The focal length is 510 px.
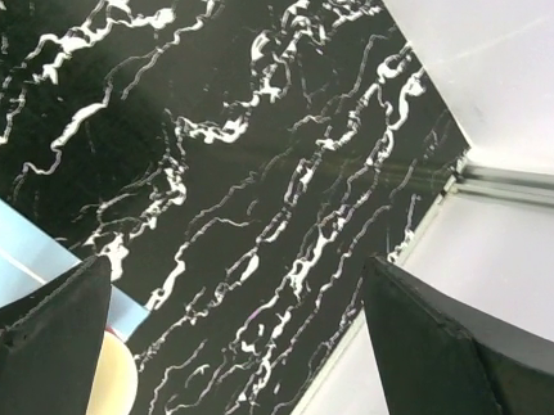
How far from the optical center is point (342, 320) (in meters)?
0.54

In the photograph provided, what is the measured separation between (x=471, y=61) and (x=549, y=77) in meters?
0.07

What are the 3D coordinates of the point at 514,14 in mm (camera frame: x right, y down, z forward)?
(194, -158, 422)

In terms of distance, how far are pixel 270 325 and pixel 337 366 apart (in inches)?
4.43

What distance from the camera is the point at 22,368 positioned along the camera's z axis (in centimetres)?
8.6

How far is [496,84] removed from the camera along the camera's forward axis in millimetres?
501

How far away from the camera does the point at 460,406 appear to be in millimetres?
87

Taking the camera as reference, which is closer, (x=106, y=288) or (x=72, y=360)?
(x=72, y=360)

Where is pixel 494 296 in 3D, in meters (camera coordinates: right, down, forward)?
(0.222, 0.091, 0.533)

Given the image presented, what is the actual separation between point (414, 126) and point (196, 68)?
0.856ft

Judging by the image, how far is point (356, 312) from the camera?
549 mm

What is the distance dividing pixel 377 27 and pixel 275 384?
0.37m

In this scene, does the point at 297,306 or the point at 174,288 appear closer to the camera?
the point at 174,288

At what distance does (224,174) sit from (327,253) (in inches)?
5.71

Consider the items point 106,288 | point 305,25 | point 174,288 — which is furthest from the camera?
point 305,25

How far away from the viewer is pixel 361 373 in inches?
22.02

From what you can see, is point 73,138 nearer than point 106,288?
No

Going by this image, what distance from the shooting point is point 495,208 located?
602 millimetres

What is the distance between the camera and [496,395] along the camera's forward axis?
74 millimetres

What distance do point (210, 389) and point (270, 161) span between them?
216mm

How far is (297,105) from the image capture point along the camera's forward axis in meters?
0.46

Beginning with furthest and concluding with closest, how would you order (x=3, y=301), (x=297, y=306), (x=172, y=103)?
1. (x=297, y=306)
2. (x=172, y=103)
3. (x=3, y=301)

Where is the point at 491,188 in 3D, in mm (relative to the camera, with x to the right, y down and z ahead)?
(251, -23, 608)
